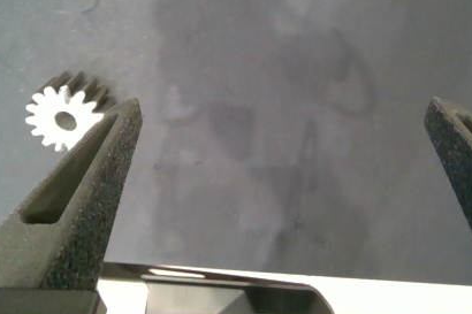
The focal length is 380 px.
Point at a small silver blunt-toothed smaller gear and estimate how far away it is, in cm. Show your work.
Position in the image: (71, 102)
Opposite edges: (38, 135), (95, 79)
Apparent size = √((95 - 38)² + (135 - 79)²) = 80 px
True size ≈ 5.3 cm
Distance = focal length × true size / apparent size = 380 × 5.3 / 80 = 25.2 cm
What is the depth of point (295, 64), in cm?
26.9
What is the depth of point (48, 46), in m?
0.255
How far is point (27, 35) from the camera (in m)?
0.251
